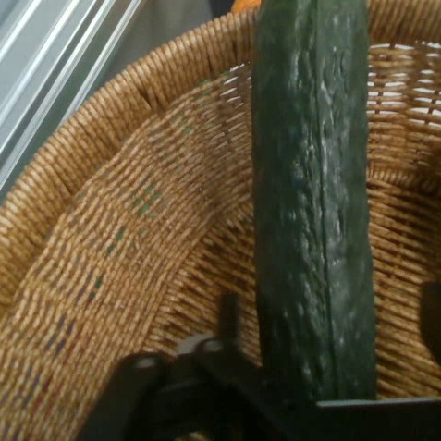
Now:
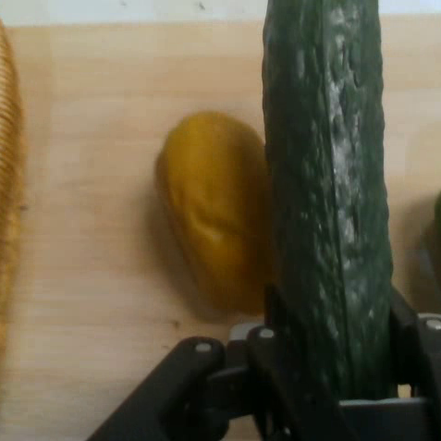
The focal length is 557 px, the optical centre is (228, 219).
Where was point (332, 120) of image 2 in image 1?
moved
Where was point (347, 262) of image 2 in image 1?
moved
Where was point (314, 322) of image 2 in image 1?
moved
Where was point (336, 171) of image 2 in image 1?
moved
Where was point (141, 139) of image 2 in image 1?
out of view
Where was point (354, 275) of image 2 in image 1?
moved
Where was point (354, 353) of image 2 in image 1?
moved
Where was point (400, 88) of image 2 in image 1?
out of view
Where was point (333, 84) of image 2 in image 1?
moved
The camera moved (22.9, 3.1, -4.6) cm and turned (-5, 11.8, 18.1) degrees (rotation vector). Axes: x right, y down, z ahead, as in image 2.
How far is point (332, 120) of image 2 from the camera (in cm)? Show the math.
In image 1: it moved, so can't triangulate
Estimated depth ≈ 14.4 cm
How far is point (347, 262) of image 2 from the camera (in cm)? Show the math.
In image 1: it moved, so can't triangulate
Estimated depth ≈ 14.3 cm
